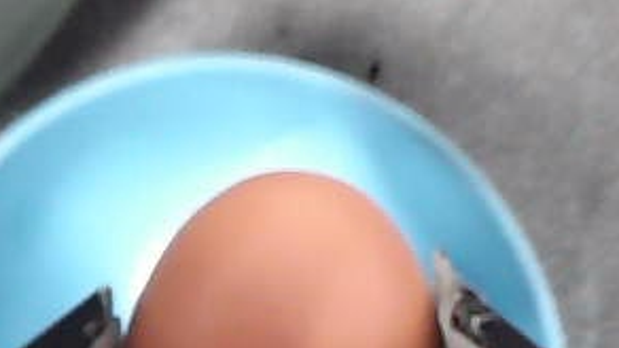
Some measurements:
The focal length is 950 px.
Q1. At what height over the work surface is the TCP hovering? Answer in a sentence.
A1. The fingertips are 8.9 cm off the work surface.

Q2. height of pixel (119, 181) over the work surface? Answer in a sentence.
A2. Measured up from the work surface, pixel (119, 181) is at 3.1 cm.

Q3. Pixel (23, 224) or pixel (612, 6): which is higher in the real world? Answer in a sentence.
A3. The one that's higher is pixel (23, 224).

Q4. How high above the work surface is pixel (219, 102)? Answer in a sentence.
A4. Pixel (219, 102) is 4.8 cm above the work surface.

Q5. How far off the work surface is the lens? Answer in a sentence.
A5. The lens's height over the work surface is 22.4 cm.

